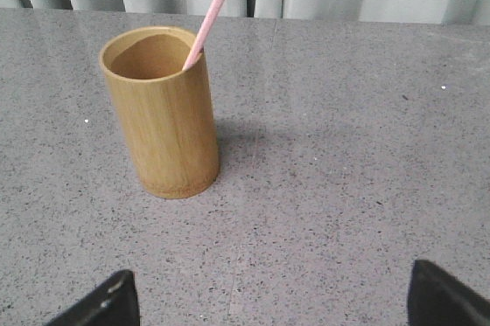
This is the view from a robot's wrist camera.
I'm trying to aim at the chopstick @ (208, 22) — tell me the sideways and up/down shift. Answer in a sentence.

Move the gripper 0.048 meters left and 0.068 meters up.

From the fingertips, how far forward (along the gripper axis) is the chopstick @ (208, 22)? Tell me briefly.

Close to 0.227 meters.

